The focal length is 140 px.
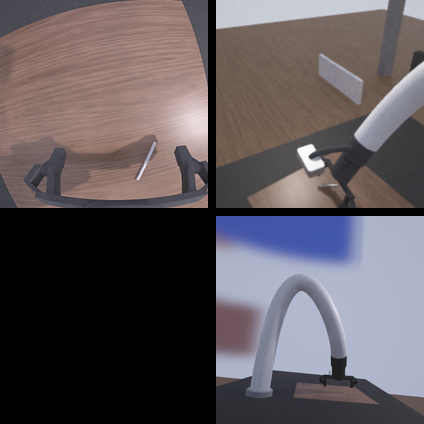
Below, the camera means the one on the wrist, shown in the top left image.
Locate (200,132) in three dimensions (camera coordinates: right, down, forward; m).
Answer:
(0.118, 0.036, 0.147)

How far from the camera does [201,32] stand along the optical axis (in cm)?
14.2

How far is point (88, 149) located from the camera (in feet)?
0.507

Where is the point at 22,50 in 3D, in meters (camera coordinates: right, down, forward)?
(-0.105, -0.066, 0.155)

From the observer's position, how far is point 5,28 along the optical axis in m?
0.157

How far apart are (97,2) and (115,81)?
0.105 metres

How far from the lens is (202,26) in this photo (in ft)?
0.466

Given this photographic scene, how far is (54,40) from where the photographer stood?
0.153 m

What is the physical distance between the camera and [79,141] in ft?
0.507

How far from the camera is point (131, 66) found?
149mm

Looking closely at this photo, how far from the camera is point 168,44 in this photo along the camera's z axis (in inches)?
5.74

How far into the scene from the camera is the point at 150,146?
151mm

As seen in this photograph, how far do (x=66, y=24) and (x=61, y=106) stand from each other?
98 millimetres

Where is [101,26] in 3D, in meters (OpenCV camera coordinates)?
(-0.005, -0.089, 0.149)

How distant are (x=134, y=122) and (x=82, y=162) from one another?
7.4 cm

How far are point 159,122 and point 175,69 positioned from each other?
64mm
